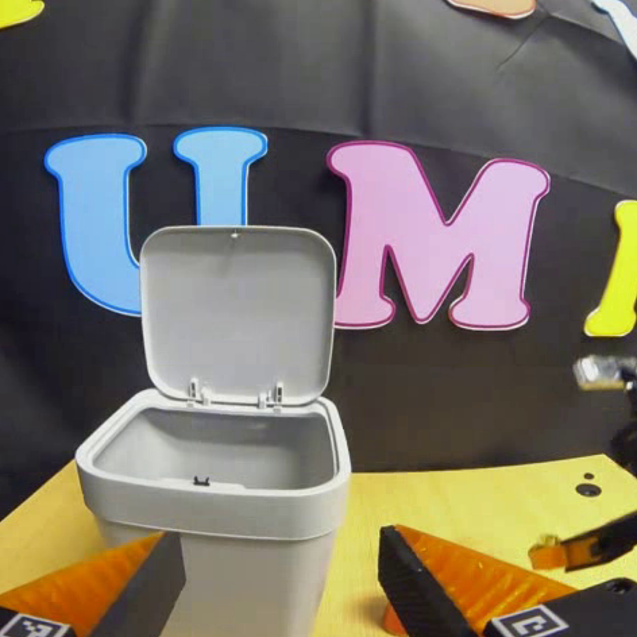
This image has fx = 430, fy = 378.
The width across the lid works out to 200 mm.
The distance from the camera to the lid is 429 mm.
